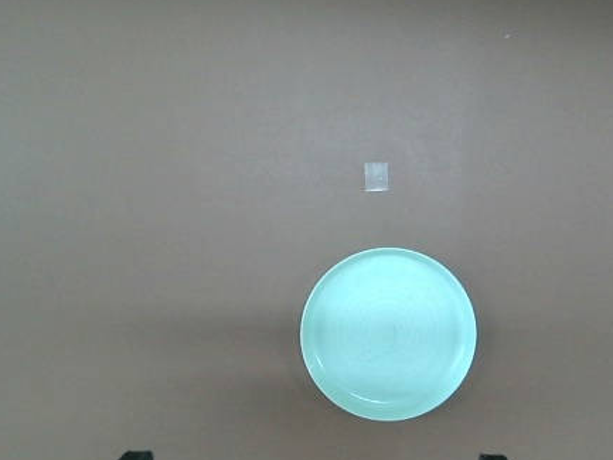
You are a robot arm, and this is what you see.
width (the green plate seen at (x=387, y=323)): 0.18 meters
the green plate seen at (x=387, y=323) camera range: 0.59 meters
